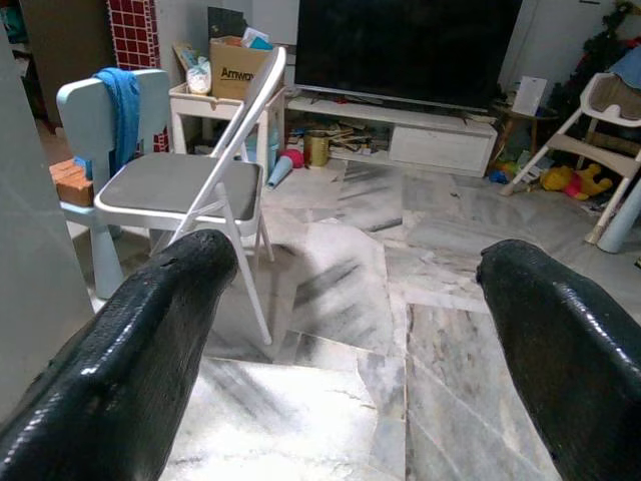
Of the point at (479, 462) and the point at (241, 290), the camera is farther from the point at (241, 290).
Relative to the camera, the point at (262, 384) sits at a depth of 40.7 in.
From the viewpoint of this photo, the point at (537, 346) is 3.0 in away.
